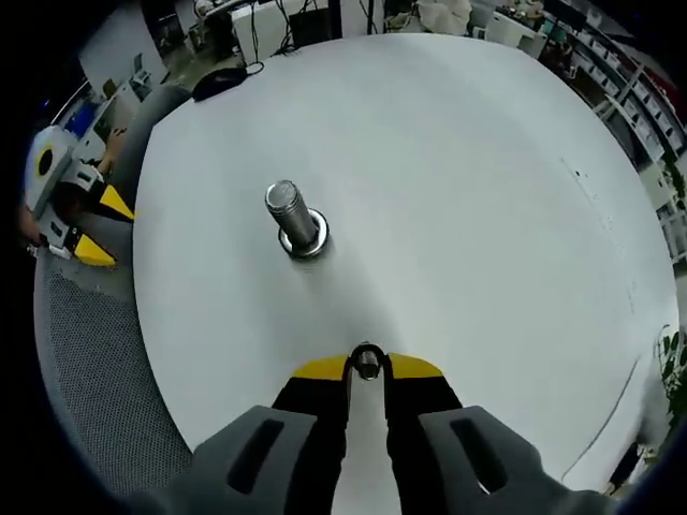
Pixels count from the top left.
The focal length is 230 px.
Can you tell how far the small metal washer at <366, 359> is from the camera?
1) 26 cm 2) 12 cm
2)
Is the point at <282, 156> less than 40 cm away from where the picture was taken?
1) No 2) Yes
2)
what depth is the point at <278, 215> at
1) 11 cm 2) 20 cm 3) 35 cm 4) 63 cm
1)
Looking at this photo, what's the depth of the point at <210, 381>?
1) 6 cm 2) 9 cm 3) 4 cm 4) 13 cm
4)
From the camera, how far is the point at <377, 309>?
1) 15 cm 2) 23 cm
1)
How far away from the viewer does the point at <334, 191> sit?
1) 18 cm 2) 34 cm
1)
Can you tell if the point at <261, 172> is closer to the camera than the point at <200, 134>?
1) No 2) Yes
2)
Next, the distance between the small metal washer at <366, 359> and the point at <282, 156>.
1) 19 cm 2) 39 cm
1)
